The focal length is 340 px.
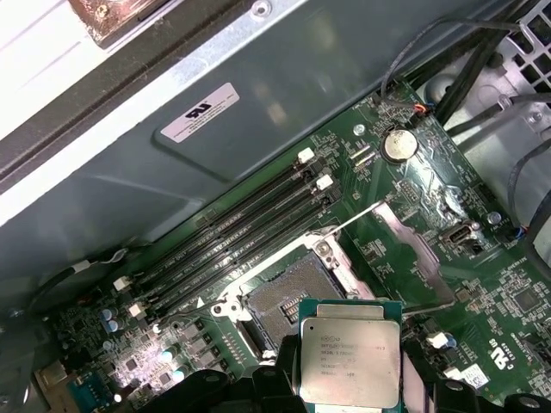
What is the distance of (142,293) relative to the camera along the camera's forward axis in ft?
0.761

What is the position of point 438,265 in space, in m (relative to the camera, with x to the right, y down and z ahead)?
(0.104, 0.033, 0.215)

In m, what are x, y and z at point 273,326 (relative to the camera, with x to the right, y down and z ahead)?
(0.000, 0.075, 0.224)

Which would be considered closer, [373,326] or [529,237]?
[373,326]

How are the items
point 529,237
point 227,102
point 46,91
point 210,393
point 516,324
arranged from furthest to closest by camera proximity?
point 46,91 → point 516,324 → point 529,237 → point 227,102 → point 210,393

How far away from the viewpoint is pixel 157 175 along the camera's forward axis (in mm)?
150

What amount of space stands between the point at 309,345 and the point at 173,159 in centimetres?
9.8

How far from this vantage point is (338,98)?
0.206 metres

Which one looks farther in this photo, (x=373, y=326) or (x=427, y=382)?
(x=373, y=326)

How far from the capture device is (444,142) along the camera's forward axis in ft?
0.712

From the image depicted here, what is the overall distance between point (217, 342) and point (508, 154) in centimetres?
23.2

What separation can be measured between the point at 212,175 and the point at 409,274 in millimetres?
138

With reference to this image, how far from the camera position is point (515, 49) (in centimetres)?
21.4

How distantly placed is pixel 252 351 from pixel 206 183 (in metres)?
0.113

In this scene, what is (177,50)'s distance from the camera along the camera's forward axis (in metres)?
0.084

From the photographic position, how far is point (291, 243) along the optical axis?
0.742 feet

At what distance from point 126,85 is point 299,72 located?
7.8 centimetres

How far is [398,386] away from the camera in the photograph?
139 millimetres

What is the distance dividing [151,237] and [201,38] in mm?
178

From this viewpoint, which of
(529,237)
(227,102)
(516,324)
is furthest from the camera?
(516,324)

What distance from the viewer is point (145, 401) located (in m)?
0.236

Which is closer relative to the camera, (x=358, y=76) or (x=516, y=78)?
(x=358, y=76)

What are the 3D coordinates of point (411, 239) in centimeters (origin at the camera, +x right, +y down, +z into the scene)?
(8.8, 1.7, 21.7)
